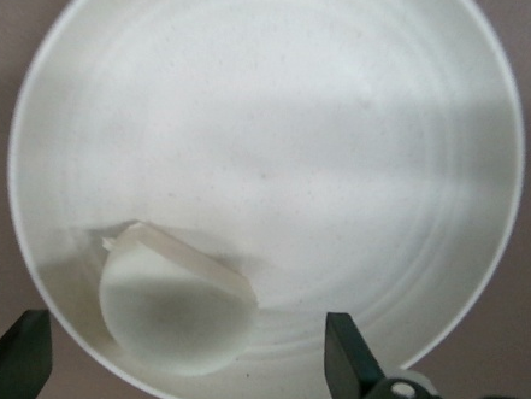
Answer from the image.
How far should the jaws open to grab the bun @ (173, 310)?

2.7 in

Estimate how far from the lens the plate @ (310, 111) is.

7.7 in

